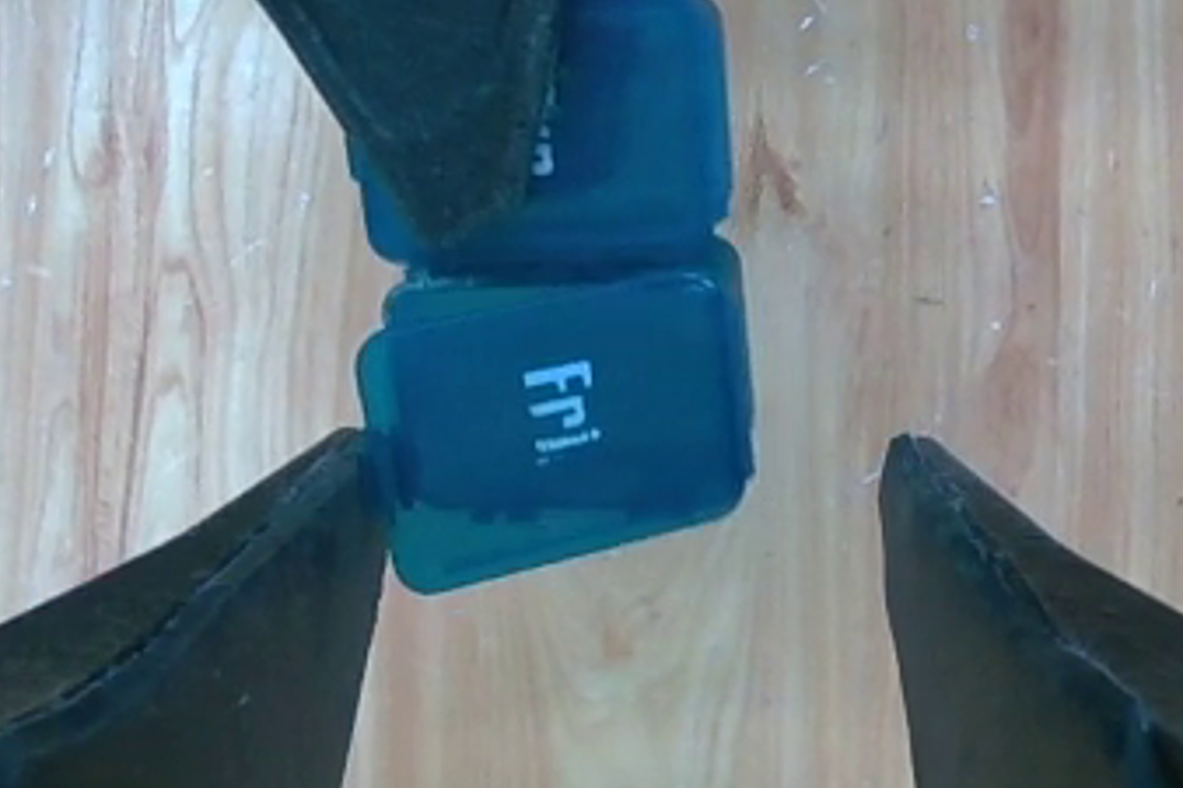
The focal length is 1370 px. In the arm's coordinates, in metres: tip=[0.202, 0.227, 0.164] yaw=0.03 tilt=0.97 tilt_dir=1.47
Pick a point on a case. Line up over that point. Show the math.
Case: pixel (558, 379)
Going straight down, the gripper lands at: (634, 472)
Offset right in the image ~ -0.009 m
Offset up in the image ~ 0.010 m
Image right, in the arm's axes = (cos(yaw), sin(yaw)) = (cos(0.03), sin(0.03)) = (1.000, 0.030)
Image up, in the arm's axes = (-sin(yaw), cos(yaw)) = (-0.030, 1.000)
Move = offset right * image right + offset up * image up = -0.009 * (1.000, 0.030) + 0.010 * (-0.030, 1.000) = (-0.009, 0.010) m
Target = tip + move = (0.202, 0.227) + (-0.009, 0.010) = (0.193, 0.237) m
Length of the move = sqrt((-0.009)**2 + 0.010**2) = 0.013 m
Lined up before moving (within 0.02 m)? 0.013 < 0.02, so yes
